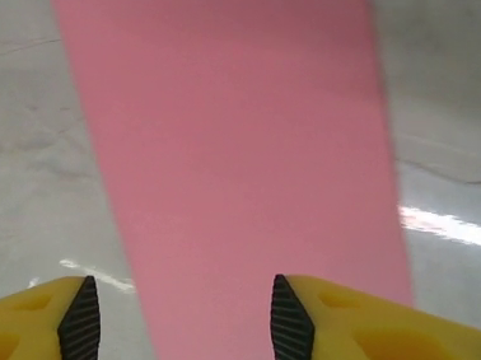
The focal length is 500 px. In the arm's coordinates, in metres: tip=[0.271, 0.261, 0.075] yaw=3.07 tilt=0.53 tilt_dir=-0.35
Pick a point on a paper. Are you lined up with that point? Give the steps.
Paper: pixel (220, 124)
Where the gripper would land: (289, 172)
Offset right in the picture ≈ -0.022 m
Offset up in the picture ≈ 0.011 m
Picture right, in the arm's axes = (cos(yaw), sin(yaw)) = (cos(3.07), sin(3.07)) = (-0.997, 0.072)
Picture up, in the arm's axes = (-sin(yaw), cos(yaw)) = (-0.072, -0.997)
Move = offset right × picture right + offset up × picture up = -0.022 × (-0.997, 0.072) + 0.011 × (-0.072, -0.997) = (0.021, -0.013) m
New position = tip + move = (0.271, 0.261) + (0.021, -0.013) = (0.292, 0.248) m
Length of the move = √(0.021² + (-0.013)²) = 0.025 m
Lined up (within 0.02 m)? 0.025 ≥ 0.02, so no
